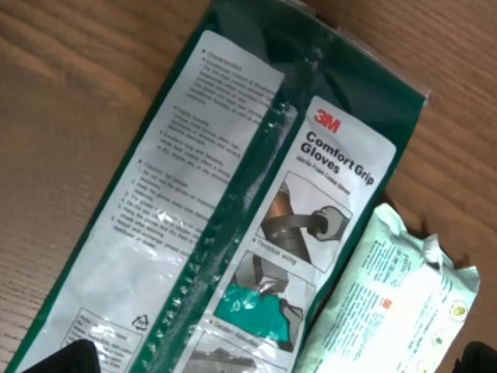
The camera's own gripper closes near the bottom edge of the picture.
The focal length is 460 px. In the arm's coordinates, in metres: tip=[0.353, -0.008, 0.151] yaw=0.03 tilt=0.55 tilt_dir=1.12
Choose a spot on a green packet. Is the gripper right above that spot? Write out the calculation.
Green packet: at (219, 238)
Where the gripper would land: (195, 276)
Gap right in the picture ~ 0.013 m
Gap up in the picture ~ 0.021 m
Picture right, in the arm's axes = (cos(yaw), sin(yaw)) = (cos(0.03), sin(0.03)) = (1.000, 0.030)
Picture up, in the arm's axes = (-sin(yaw), cos(yaw)) = (-0.030, 1.000)
Move = gap right * picture right + gap up * picture up = 0.013 * (1.000, 0.030) + 0.021 * (-0.030, 1.000) = (0.012, 0.021) m
Goal = tip + move = (0.353, -0.008) + (0.012, 0.021) = (0.365, 0.013) m
Distance to move = sqrt(0.012**2 + 0.021**2) = 0.024 m
Lined up (within 0.02 m)? 0.024 >= 0.02, so no
